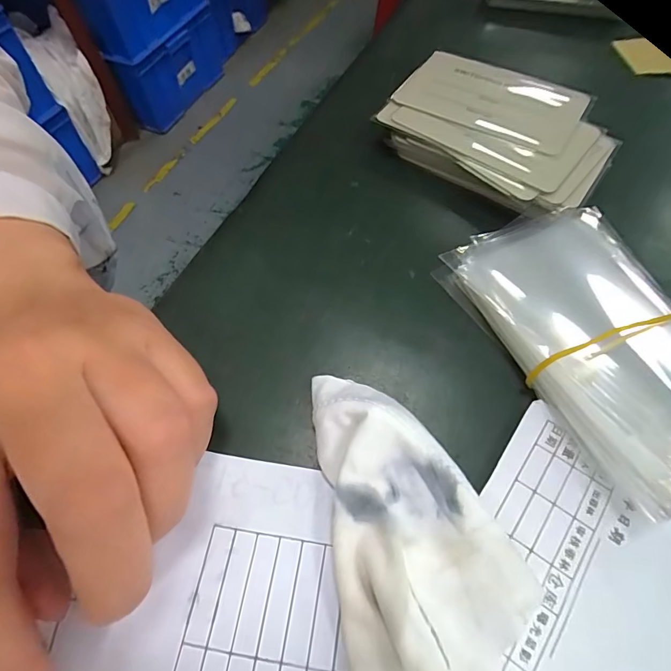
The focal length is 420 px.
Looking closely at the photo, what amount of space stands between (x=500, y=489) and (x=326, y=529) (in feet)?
0.184

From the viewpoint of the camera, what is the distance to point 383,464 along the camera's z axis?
0.416 ft

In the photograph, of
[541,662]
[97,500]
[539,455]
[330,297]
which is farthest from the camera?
[330,297]

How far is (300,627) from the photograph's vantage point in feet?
0.386

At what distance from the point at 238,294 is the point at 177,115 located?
1620 mm

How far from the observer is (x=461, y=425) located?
0.509ft

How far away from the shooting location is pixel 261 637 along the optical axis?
0.383ft

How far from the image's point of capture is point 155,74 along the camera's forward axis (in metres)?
1.385

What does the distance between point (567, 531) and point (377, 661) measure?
0.066m

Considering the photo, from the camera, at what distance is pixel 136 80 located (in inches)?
52.95

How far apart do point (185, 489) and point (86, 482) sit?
0.094ft

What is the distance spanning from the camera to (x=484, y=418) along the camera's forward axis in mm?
153

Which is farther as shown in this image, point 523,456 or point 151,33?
point 151,33

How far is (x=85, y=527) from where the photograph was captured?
0.289ft

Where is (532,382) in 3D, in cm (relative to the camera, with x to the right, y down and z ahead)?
(6.8, 1.6, 14.4)

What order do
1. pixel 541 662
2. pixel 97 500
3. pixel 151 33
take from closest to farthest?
pixel 97 500
pixel 541 662
pixel 151 33

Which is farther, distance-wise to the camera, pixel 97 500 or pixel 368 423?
pixel 368 423

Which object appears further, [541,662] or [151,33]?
[151,33]

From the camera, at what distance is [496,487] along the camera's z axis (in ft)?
0.431

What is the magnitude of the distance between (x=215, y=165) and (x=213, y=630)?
4.933 feet

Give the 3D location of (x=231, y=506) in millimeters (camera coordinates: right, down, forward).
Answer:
(-33, 54, 133)

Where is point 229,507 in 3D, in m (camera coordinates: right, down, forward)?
(-0.034, 0.055, 0.133)
